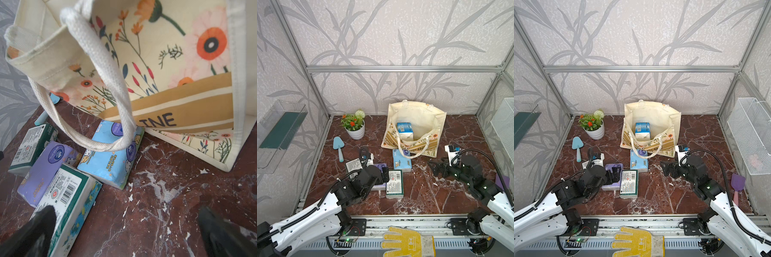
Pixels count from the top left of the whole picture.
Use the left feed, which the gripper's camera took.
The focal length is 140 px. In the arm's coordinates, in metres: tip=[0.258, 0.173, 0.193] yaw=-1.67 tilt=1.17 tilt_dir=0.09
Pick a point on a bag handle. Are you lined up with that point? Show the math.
Bag handle: pixel (103, 66)
Where the gripper would land if lowered straight down: (174, 236)
Offset right in the picture ≈ 0.004 m
Offset up in the picture ≈ 0.080 m
Picture right, in the arm's axes = (cos(yaw), sin(yaw)) = (cos(-1.67), sin(-1.67)) = (-0.099, -0.995)
Picture up, in the arm's axes = (-sin(yaw), cos(yaw)) = (0.995, -0.099)
Move = offset right · picture right + offset up · picture up = 0.004 · (-0.099, -0.995) + 0.080 · (0.995, -0.099) = (0.079, -0.012) m
Target = tip + move = (0.258, 0.173) + (0.079, -0.012) = (0.337, 0.161) m
Length of the move = √(0.079² + (-0.012)²) = 0.080 m
Lined up (within 0.02 m)? 0.080 ≥ 0.02, so no
